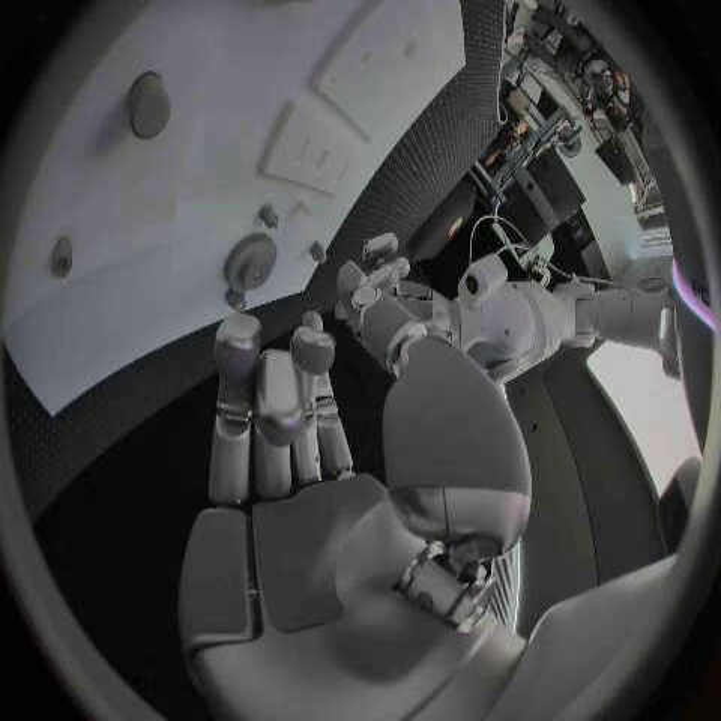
The depth of the spot at pixel (325,218) is 24.4 centimeters.
The depth of the spot at pixel (266,238) is 18.1 centimeters.
The depth of the spot at pixel (316,281) is 38.7 centimeters.
The depth of the spot at pixel (221,200) is 11.8 centimeters.
The depth of the spot at pixel (308,260) is 29.8 centimeters.
The depth of the spot at pixel (506,184) is 84.9 centimeters.
